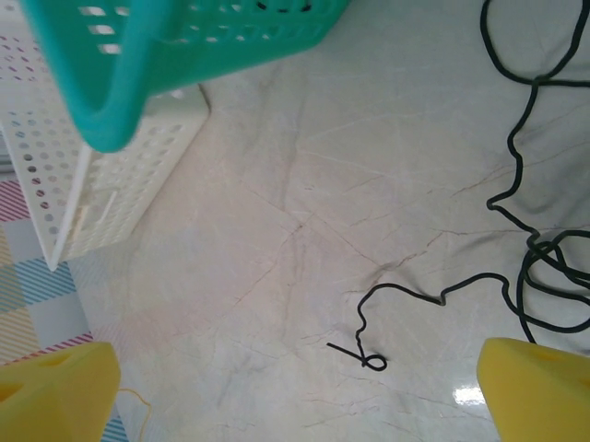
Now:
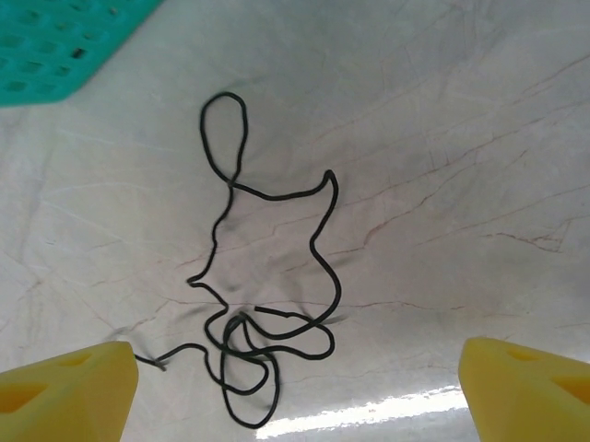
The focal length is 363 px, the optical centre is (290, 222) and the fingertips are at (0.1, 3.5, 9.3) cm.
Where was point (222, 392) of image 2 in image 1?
[523, 327]
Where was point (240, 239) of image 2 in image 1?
[543, 151]
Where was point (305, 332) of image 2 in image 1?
out of view
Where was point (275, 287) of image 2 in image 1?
out of view
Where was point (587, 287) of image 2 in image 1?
out of view
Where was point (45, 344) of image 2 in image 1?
[310, 282]
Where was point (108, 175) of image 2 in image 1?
[364, 110]
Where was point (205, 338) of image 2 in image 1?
[497, 269]
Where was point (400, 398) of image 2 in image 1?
out of view
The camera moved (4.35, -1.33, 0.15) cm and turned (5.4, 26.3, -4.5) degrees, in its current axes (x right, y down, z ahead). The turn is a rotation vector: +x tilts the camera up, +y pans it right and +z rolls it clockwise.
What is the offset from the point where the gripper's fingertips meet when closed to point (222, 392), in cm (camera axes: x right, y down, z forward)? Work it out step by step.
In image 1: (523, 327)
Lens distortion: small
With the camera's turn undone = (523, 327) rotated by (-5.4, -26.3, 4.5) degrees = (326, 356)
Shift in x = 326 − 222 = 104 px
Pixels from centre = 326 − 290 = 36 px
Depth = (focal length × move right − pixels from centre × move ahead) / shift = (363 × 4.35 − 36 × 0.15) / 104 = (1579.05 − 5.4) / 104 = 1573.65 / 104 = 15.1 cm
Right of the camera = (x − centre x) × depth / focal length = (222 − 290) × 15.1 / 363 = -2.8 cm
Down from the camera = (y − centre y) × depth / focal length = (392 − 222) × 15.1 / 363 = 7.1 cm
From the fingertips = (right, down, depth) − fingertips = (-2.8, 7.1, 15.1) − (0.1, 3.5, 9.3) = (-2.9, 3.6, 5.8) cm
Would closing now pinch that exact spot? no
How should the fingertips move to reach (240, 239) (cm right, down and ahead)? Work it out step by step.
In image 1: (543, 151)
Lens distortion: small
With the camera's turn undone = (543, 151) rotated by (-5.4, -26.3, 4.5) degrees = (346, 206)
Shift in x = 346 − 240 = 106 px
Pixels from centre = 346 − 290 = 56 px
Depth = (focal length × move right − pixels from centre × move ahead) / shift = (363 × 4.35 − 56 × 0.15) / 106 = (1579.05 − 8.4) / 106 = 1570.65 / 106 = 14.8 cm
Right of the camera = (x − centre x) × depth / focal length = (240 − 290) × 14.8 / 363 = -2.0 cm
Down from the camera = (y − centre y) × depth / focal length = (239 − 222) × 14.8 / 363 = 0.7 cm
From the fingertips = (right, down, depth) − fingertips = (-2.0, 0.7, 14.8) − (0.1, 3.5, 9.3) = (-2.1, -2.8, 5.5) cm
Would closing now pinch that exact spot? no
